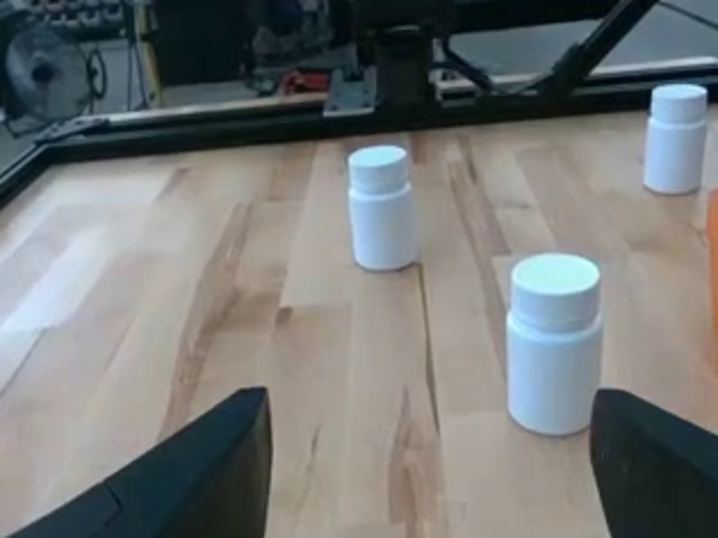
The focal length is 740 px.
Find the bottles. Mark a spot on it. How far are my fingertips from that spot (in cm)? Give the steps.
Where the fingertips would meet: pixel (435, 422), depth ≈ 11.0 cm
Bottles: pixel (555, 343), depth ≈ 30.3 cm
Ahead = object depth - fingertip depth = 30.3 - 11.0 = 19.3 cm
Right of the fingertips ≈ 6.7 cm
Down from the fingertips ≈ 0.1 cm
Distance = √(ahead² + right² + down²) = √(19.3² + 6.7² + 0.1²) = 20.4 cm
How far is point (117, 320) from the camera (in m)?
0.441
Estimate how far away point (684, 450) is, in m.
0.083
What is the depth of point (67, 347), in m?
0.423
